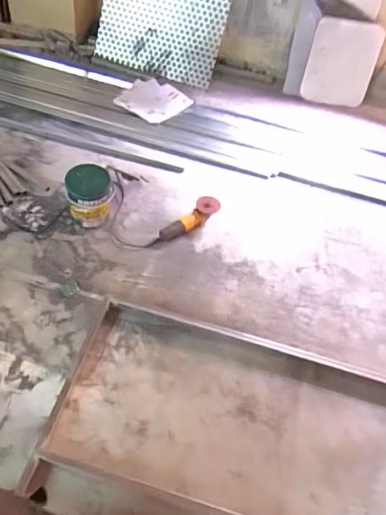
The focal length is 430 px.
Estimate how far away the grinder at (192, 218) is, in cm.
176.0
